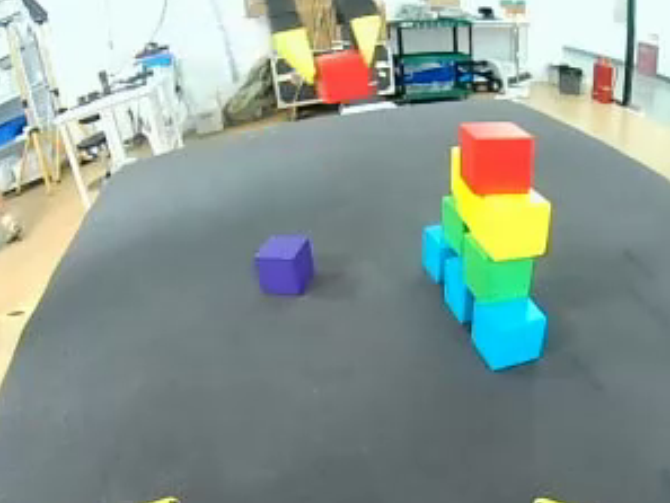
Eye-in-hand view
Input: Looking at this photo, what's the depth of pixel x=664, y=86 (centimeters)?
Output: 341.4 centimeters.
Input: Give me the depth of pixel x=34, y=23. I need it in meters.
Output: 3.253 meters.
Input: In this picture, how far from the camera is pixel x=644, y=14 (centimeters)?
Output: 335.2 centimeters.
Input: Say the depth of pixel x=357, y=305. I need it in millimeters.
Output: 310 millimeters.
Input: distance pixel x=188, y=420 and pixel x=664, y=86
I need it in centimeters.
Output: 469.3 centimeters.
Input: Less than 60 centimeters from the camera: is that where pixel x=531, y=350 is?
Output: Yes.
